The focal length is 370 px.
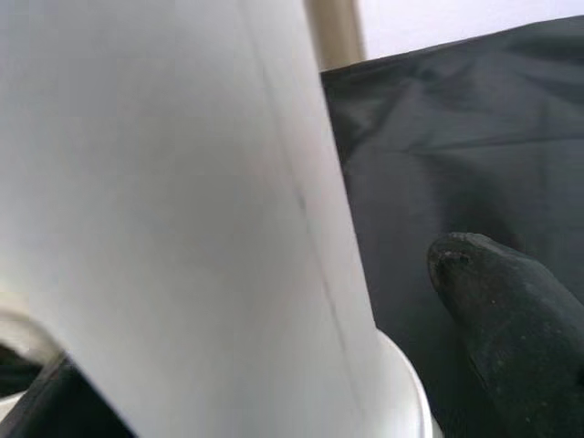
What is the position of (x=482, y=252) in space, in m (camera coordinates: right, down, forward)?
(0.040, 0.008, 0.078)

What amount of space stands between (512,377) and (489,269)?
2.0cm

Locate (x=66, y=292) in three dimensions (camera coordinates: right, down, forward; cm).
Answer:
(-4.5, 1.6, 7.4)

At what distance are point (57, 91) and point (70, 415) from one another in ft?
0.20

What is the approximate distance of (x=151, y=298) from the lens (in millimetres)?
74

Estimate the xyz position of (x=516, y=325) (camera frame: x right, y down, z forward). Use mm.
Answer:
(39, 19, 64)

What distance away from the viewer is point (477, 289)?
74 mm

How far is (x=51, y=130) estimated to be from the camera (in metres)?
0.07

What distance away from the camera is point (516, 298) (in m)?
0.07

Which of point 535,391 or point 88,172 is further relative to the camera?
point 88,172

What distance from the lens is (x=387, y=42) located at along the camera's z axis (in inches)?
18.05

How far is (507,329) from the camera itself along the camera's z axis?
0.214 ft

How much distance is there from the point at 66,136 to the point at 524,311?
95 mm

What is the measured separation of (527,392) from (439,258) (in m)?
0.04

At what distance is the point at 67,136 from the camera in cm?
7.8

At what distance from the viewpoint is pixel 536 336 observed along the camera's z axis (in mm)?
60

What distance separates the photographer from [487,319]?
0.07 m

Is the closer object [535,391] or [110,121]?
[535,391]

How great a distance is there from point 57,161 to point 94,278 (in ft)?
0.09
